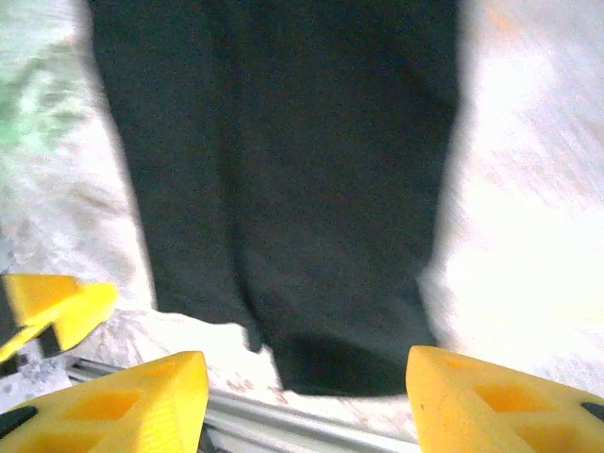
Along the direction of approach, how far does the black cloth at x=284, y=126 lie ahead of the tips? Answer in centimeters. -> about 11.1 centimeters
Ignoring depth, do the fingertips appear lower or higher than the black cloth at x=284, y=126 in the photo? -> lower
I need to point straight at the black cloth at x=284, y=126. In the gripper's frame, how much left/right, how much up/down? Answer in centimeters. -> 1.0 centimeters left; 4.0 centimeters up
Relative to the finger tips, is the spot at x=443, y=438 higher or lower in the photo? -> lower
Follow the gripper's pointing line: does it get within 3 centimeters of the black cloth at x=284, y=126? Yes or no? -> no
